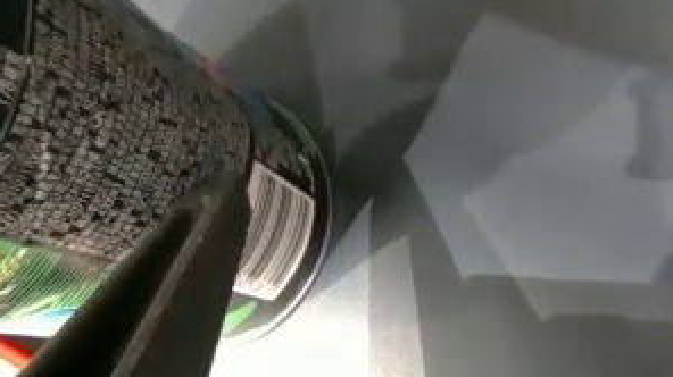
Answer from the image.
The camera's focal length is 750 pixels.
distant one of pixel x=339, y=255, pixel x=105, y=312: Pixel x=339, y=255
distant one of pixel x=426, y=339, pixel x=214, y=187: Pixel x=426, y=339
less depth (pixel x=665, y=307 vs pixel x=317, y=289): Pixel x=665, y=307
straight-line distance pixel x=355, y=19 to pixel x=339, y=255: 7 cm
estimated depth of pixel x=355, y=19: 21 cm
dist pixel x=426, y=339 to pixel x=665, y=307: 6 cm
